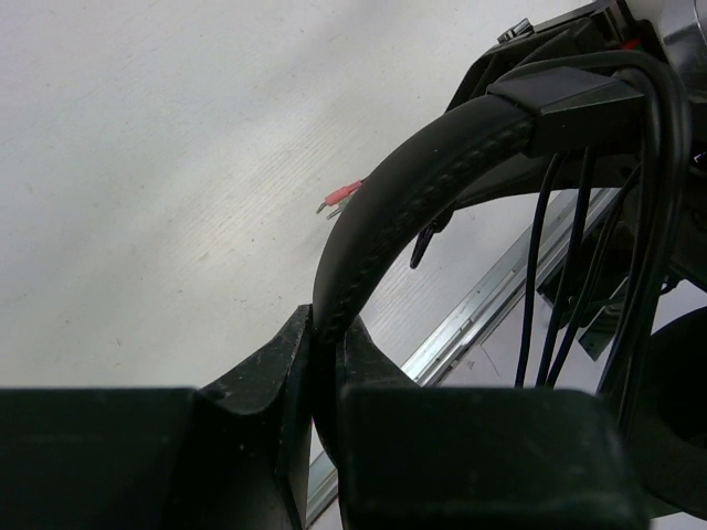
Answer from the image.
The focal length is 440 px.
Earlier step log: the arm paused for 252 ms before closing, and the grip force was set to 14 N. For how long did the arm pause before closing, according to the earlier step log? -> 252 ms
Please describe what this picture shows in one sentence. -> Two black gripper jaws are positioned at a curved, stitched black band, with dark equipment and thin black cables at the right and a pale surface beneath.
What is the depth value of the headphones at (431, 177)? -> 9.3 centimeters.
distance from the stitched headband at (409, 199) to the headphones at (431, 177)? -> 0.7 centimeters.
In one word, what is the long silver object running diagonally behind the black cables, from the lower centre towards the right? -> Rail
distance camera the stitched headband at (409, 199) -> 9.4 centimeters.
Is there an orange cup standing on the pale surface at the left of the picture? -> No, there is no cup on the pale surface.
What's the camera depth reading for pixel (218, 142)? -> 40.5 centimeters.
